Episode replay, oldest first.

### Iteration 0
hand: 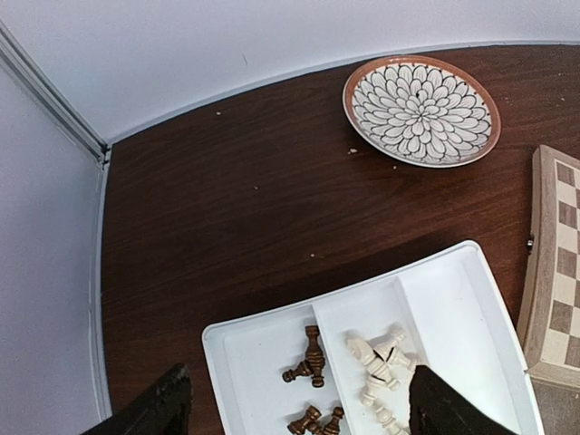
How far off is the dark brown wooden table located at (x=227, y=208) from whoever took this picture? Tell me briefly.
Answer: I'd say 35.5 centimeters.
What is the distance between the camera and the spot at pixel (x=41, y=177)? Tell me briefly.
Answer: Maybe 32.5 centimeters.

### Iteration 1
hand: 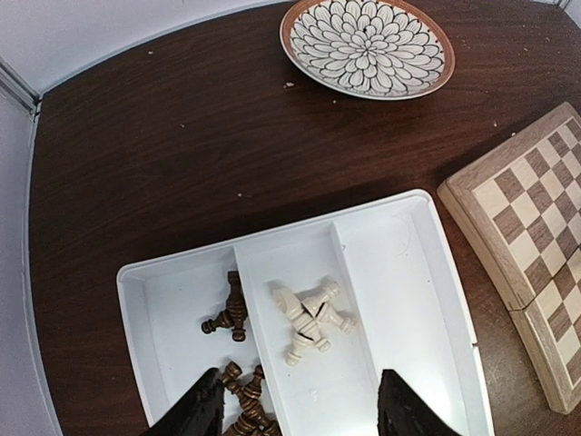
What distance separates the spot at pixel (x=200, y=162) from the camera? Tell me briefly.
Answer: Roughly 29.3 centimeters from the viewpoint.
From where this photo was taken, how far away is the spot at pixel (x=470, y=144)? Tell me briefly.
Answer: Somewhere near 29.6 centimeters.
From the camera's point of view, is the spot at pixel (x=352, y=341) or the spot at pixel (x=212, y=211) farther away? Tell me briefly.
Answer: The more distant is the spot at pixel (x=212, y=211).
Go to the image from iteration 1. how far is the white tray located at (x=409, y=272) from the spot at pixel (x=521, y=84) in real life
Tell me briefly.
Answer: It's about 33.8 centimeters.
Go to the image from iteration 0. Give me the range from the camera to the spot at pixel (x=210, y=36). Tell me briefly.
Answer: 37.5 centimeters from the camera.
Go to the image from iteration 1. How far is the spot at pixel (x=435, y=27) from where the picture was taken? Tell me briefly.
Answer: Maybe 30.8 centimeters.
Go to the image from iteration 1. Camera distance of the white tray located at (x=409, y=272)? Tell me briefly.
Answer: 25.6 centimeters or so.
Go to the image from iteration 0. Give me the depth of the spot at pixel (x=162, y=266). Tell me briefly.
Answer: Maybe 33.6 centimeters.
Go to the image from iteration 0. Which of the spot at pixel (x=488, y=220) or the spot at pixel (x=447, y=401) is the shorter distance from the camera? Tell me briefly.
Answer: That's the spot at pixel (x=447, y=401).
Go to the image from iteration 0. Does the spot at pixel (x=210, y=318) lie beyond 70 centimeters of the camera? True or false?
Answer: false
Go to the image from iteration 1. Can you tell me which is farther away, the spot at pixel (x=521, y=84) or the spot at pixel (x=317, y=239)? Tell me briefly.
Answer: I'd go with the spot at pixel (x=521, y=84).
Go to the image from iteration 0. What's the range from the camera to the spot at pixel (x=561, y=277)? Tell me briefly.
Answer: Looks like 23.5 centimeters.
